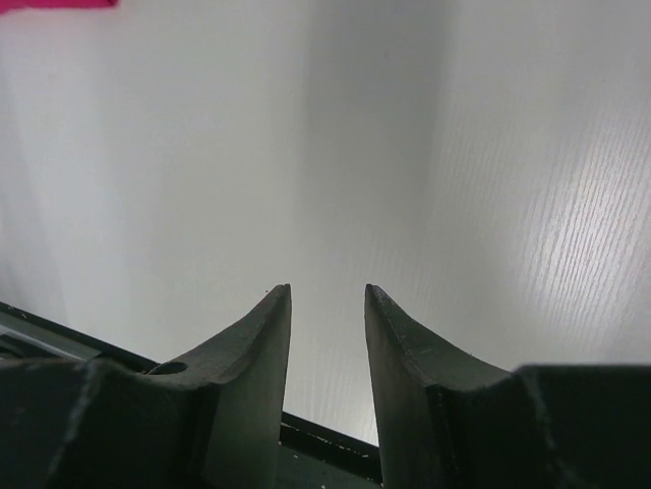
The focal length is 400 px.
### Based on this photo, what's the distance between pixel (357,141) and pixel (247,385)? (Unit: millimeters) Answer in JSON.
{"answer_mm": 218}

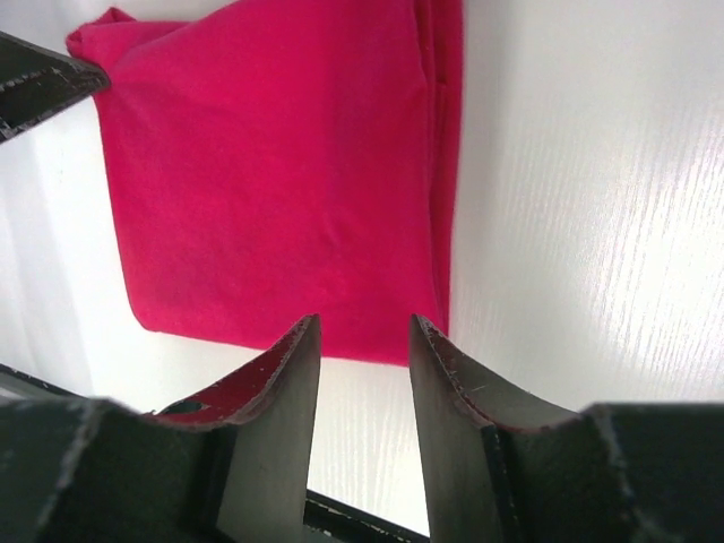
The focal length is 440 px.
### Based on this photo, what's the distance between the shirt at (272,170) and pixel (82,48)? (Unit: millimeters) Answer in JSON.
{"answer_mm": 170}

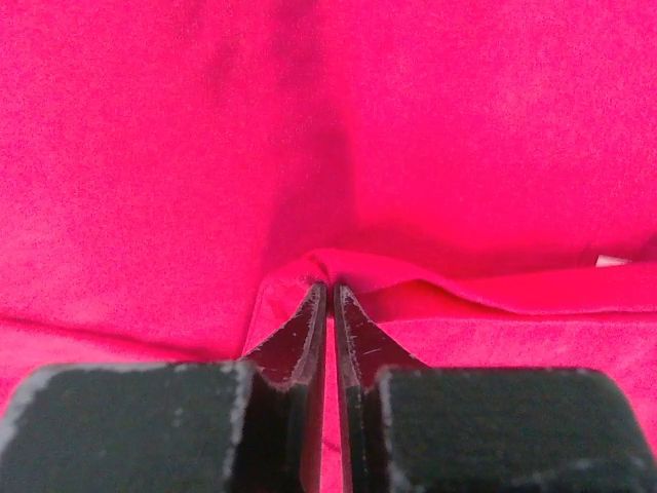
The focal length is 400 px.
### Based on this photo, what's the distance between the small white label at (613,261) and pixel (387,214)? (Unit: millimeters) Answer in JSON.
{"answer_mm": 93}

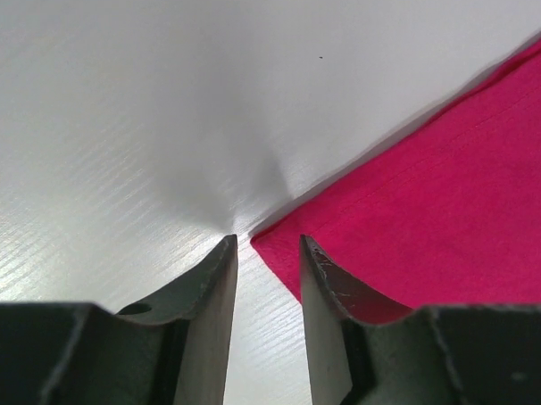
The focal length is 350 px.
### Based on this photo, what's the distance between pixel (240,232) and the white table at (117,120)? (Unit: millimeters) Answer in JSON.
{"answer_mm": 69}

